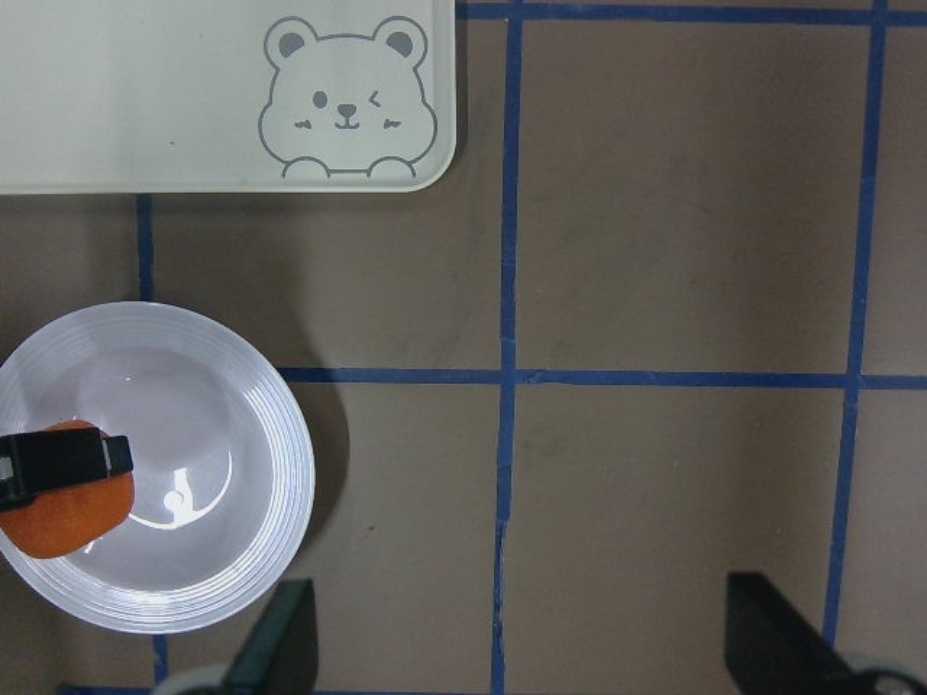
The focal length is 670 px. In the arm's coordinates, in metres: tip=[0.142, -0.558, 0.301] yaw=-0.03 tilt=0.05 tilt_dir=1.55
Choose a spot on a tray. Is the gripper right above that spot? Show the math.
Tray: at (133, 94)
Spot straight below the gripper: (485, 405)
Gap right in the picture ≈ -0.225 m
Gap up in the picture ≈ 0.211 m
Picture right, in the arm's axes = (cos(yaw), sin(yaw)) = (cos(-0.03), sin(-0.03)) = (1.000, -0.030)
Picture up, in the arm's axes = (-sin(yaw), cos(yaw)) = (0.030, 1.000)
Move = gap right × picture right + gap up × picture up = -0.225 × (1.000, -0.030) + 0.211 × (0.030, 1.000) = (-0.219, 0.218) m
Target = tip + move = (0.142, -0.558) + (-0.219, 0.218) = (-0.077, -0.340) m
Distance to move = √((-0.219)² + 0.218²) = 0.309 m
Lined up (within 0.02 m)? 0.309 ≥ 0.02, so no
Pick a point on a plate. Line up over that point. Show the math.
Plate: at (160, 375)
Spot straight below the gripper: (485, 405)
Gap right in the picture ≈ -0.218 m
Gap up in the picture ≈ 0.027 m
Picture right, in the arm's axes = (cos(yaw), sin(yaw)) = (cos(-0.03), sin(-0.03)) = (1.000, -0.030)
Picture up, in the arm's axes = (-sin(yaw), cos(yaw)) = (0.030, 1.000)
Move = gap right × picture right + gap up × picture up = -0.218 × (1.000, -0.030) + 0.027 × (0.030, 1.000) = (-0.217, 0.034) m
Target = tip + move = (0.142, -0.558) + (-0.217, 0.034) = (-0.075, -0.524) m
Distance to move = √((-0.217)² + 0.034²) = 0.220 m
Lined up before moving (within 0.02 m)? 0.220 ≥ 0.02, so no
